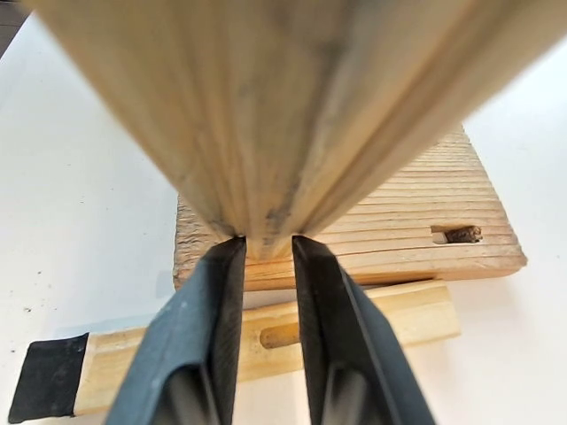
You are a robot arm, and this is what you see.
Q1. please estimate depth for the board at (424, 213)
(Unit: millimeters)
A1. around 180 millimeters

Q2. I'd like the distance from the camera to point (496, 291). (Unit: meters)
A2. around 0.193 meters

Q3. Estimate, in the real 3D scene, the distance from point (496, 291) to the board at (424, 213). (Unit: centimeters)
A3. around 8.2 centimeters

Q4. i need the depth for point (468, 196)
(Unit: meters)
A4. around 0.191 meters

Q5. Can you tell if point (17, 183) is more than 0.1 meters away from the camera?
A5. yes

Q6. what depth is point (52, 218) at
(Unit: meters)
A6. around 0.174 meters

